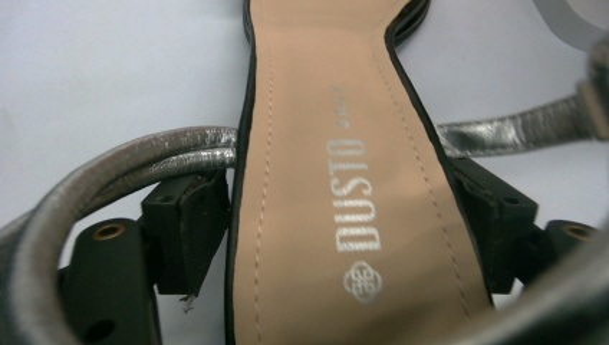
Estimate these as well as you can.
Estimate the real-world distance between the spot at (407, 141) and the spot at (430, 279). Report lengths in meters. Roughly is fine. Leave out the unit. 0.03
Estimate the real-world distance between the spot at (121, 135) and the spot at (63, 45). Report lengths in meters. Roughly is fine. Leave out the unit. 0.06
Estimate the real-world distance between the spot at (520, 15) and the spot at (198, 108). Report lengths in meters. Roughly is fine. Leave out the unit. 0.16
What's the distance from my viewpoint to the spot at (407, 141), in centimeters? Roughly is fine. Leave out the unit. 8
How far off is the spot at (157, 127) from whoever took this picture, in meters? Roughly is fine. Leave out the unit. 0.13
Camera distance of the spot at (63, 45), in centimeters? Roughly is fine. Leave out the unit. 14
